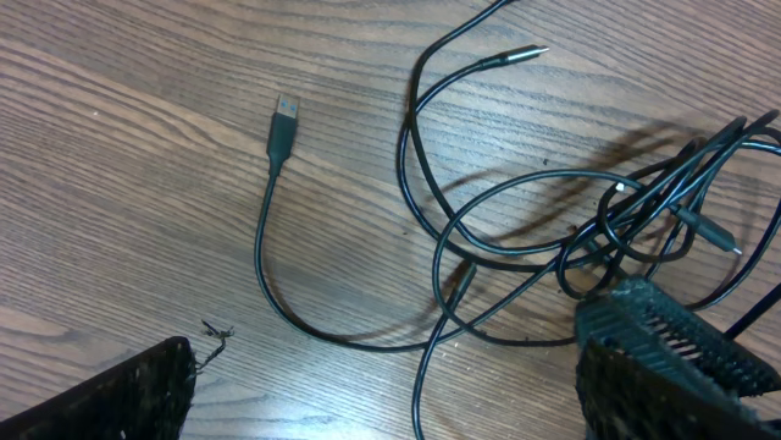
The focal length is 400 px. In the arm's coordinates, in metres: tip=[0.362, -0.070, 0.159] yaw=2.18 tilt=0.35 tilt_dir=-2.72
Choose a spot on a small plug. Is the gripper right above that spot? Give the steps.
Small plug: pixel (698, 221)
Where the gripper would land: (372, 244)
Gap right in the image ~ 0.186 m
Gap up in the image ~ 0.020 m
Image right, in the arm's axes = (cos(yaw), sin(yaw)) = (cos(2.18), sin(2.18)) = (-0.572, 0.820)
Image up, in the arm's axes = (-sin(yaw), cos(yaw)) = (-0.820, -0.572)
Move = gap right * image right + gap up * image up = 0.186 * (-0.572, 0.820) + 0.020 * (-0.820, -0.572) = (-0.123, 0.141) m
New position = tip + move = (0.362, -0.070) + (-0.123, 0.141) = (0.239, 0.071) m
Length of the move = sqrt((-0.123)**2 + 0.141**2) = 0.187 m
Lined up (within 0.02 m)? 0.187 >= 0.02, so no
